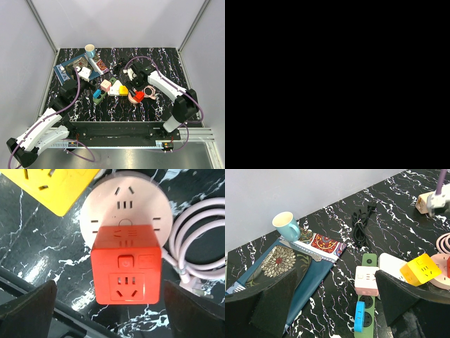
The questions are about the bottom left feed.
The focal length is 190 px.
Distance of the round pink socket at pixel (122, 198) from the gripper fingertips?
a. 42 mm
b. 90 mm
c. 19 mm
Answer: b.
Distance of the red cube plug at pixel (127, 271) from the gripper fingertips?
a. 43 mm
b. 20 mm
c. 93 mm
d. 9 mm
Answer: b.
